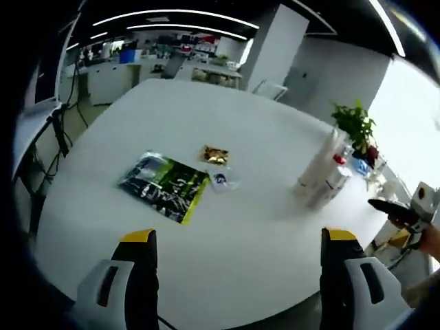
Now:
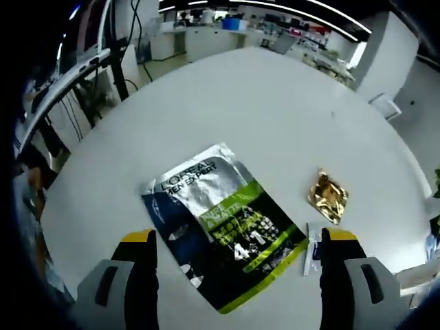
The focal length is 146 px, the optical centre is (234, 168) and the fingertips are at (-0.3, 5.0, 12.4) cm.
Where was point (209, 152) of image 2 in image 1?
[143, 156]
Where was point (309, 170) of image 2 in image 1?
[199, 146]
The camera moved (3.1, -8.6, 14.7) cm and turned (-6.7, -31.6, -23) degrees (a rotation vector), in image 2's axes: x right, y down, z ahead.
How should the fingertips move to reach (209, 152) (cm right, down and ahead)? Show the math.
In image 1: (143, 156)
Lens distortion: too large to triangulate
Estimated depth: about 17.6 cm
Right of the camera = (x - centre x) * depth / focal length = (209 - 234) * 17.6 / 146 = -3.0 cm
Down from the camera = (y - centre y) * depth / focal length = (152 - 168) * 17.6 / 146 = -1.9 cm
From the fingertips = (right, down, depth) - fingertips = (-3.0, -1.9, 17.6) - (-0.3, 5.0, 12.4) = (-2.7, -6.9, 5.2) cm
Would the fingertips close on that exact spot? no
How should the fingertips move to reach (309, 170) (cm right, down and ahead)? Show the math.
In image 1: (199, 146)
Lens distortion: small
With the camera's turn undone = (199, 146) rotated by (6.7, 31.6, 23) degrees = (296, 131)
Disparity in y = 131 - 170 = -39 px
Pixels from centre = 131 - 168 = -37 px
Depth = (focal length * move down - pixels from centre * move ahead) / disparity = (146 * (-8.6) - (-37) * 14.7) / (-39) = (-1255.6 - (-543.9)) / (-39) = -711.7 / (-39) = 18.2 cm
Right of the camera: about 10.4 cm
Down from the camera: about 0.3 cm
From the fingertips = (right, down, depth) - fingertips = (10.4, 0.3, 18.2) - (-0.3, 5.0, 12.4) = (10.7, -4.7, 5.8) cm
Would the fingertips close on that exact spot? no
